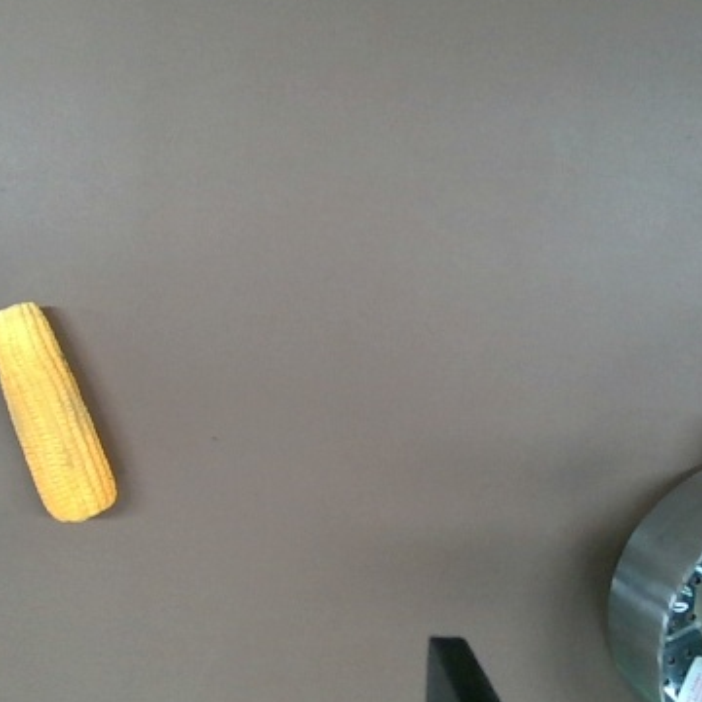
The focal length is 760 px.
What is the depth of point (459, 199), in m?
0.523
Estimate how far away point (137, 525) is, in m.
0.557
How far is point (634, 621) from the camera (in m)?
0.524
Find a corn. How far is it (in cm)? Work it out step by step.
Location: (59, 443)
Edges: (7, 309), (89, 518)
Span in pixels = √((89 − 7)² + (518 − 309)²) = 225 px
Actual span ≈ 15.0 cm
Distance from the camera = focal length × actual span / span in pixels = 760 × 15.0 / 225 = 50.7 cm
